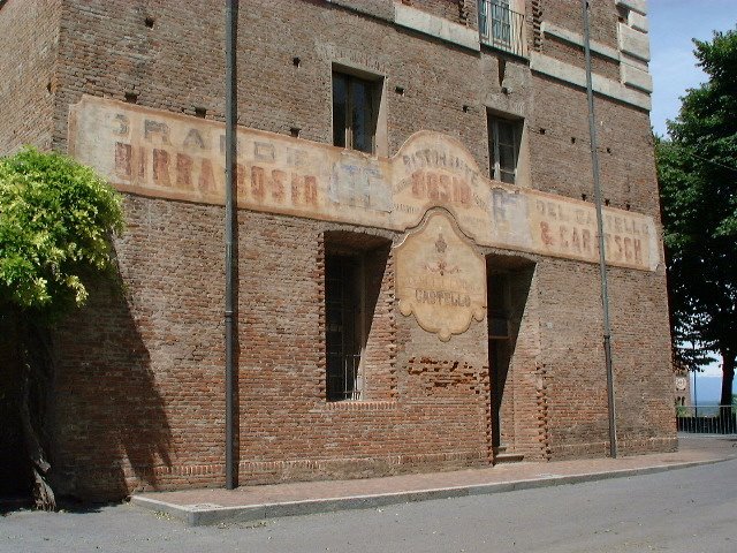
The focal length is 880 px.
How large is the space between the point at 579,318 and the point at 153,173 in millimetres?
9079

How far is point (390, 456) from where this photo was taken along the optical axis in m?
13.7

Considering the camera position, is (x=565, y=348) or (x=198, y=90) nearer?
(x=198, y=90)

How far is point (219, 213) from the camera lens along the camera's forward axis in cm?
1228

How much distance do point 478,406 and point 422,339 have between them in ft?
5.77

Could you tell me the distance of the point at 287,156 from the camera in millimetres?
13094

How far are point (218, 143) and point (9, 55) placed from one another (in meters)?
3.35

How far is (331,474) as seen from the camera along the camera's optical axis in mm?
12898

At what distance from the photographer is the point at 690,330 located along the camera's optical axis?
31.2 meters

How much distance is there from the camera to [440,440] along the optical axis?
14.4m

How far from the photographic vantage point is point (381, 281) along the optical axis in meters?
14.1

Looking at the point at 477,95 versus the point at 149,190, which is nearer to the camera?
the point at 149,190

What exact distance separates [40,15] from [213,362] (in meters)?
5.26

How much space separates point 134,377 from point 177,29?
16.2 feet

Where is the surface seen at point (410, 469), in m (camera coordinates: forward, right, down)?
(13.91, 0.67, 3.06)

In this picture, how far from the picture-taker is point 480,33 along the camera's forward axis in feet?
54.5

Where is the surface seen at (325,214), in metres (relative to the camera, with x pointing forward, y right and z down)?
(13.39, -0.66, -0.94)

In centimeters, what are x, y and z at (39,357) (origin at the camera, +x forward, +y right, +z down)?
(1028, -385, 95)

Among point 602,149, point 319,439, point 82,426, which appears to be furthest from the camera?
point 602,149

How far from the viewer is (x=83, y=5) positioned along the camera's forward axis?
11.6 meters

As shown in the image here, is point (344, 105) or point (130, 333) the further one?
point (344, 105)

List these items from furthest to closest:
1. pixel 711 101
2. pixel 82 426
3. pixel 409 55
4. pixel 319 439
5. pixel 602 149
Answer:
pixel 711 101, pixel 602 149, pixel 409 55, pixel 319 439, pixel 82 426

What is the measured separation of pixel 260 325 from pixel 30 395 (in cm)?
329
